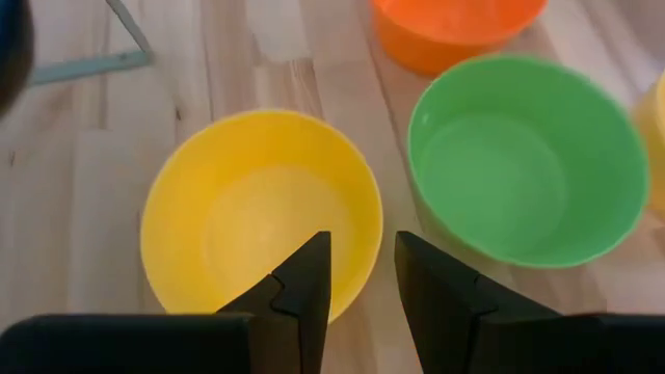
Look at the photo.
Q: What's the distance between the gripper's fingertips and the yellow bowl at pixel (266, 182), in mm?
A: Approx. 123 millimetres
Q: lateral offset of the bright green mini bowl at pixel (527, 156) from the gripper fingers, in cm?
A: 11.1 centimetres right
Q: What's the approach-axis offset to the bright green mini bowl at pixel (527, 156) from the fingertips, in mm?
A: Approx. 110 millimetres
